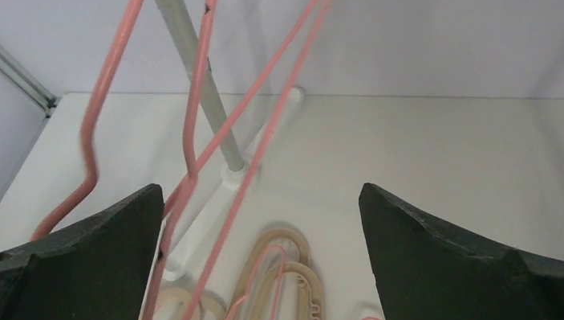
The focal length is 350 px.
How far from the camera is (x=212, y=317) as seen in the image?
0.45m

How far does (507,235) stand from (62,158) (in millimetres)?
740

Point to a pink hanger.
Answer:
[119,47]

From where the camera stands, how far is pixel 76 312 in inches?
3.08

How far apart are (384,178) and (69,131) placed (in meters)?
0.61

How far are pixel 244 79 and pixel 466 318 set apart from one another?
57.8 cm

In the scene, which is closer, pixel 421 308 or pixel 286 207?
pixel 421 308

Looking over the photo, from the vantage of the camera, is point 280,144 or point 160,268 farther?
point 280,144

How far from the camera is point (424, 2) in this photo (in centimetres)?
44.0

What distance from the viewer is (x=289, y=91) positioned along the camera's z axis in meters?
0.60

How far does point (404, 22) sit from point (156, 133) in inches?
17.85

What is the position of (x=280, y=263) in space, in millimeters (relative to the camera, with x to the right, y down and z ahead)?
(-3, 140, 476)

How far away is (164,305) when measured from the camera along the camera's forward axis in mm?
475

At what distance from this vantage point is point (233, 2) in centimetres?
47.8

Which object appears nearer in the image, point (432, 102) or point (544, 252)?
point (544, 252)

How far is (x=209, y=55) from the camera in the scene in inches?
22.63

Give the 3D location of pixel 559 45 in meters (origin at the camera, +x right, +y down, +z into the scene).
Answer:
(0.366, -0.151, 0.467)

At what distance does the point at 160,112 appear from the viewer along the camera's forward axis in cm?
66.1
